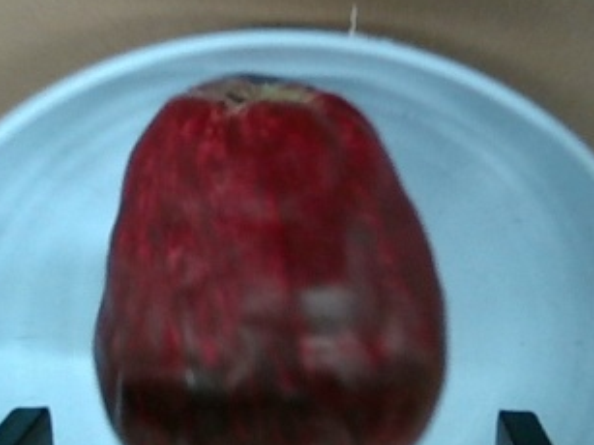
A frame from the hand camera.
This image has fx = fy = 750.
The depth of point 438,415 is 0.216 meters.
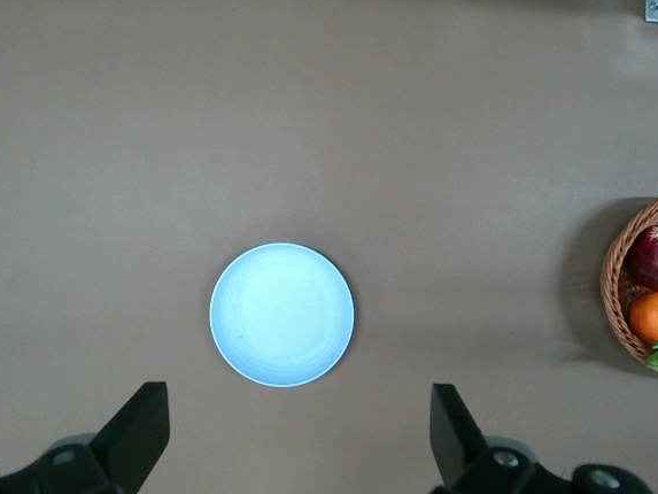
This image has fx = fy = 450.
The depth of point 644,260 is 0.556 meters.
